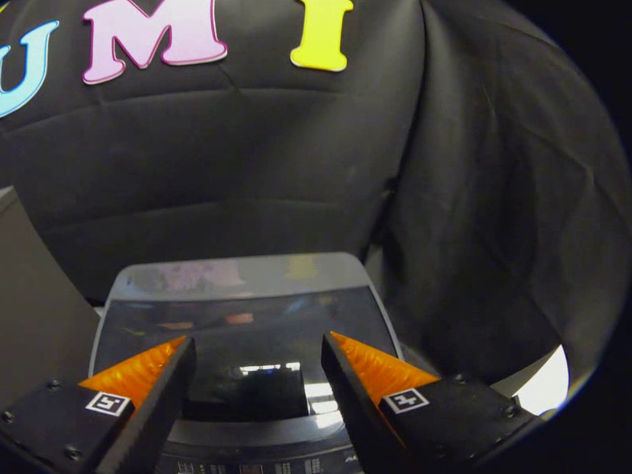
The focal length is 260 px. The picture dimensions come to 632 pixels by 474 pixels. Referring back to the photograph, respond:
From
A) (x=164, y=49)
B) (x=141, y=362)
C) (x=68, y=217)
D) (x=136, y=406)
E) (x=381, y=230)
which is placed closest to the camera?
(x=136, y=406)

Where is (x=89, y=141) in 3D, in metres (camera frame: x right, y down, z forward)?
(-0.524, -0.274, 0.410)

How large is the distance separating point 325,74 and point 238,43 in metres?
0.230

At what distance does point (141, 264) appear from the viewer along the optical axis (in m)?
0.686

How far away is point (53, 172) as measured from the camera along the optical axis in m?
0.397

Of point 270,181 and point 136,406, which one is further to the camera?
point 270,181

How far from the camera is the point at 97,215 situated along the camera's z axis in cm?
53.3

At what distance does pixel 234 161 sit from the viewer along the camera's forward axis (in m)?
0.607

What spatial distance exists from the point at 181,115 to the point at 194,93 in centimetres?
6.9

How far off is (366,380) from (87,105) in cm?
73.0

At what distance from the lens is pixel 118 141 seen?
0.450 m

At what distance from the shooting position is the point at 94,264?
0.616 meters

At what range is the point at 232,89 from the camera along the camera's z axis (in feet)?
1.598

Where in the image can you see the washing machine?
(248,321)

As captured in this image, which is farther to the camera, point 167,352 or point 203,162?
point 203,162

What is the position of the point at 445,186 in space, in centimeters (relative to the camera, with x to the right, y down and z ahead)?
(38.8, -16.3, 69.1)

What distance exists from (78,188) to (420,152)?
3.231 ft

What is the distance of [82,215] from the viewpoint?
510 mm
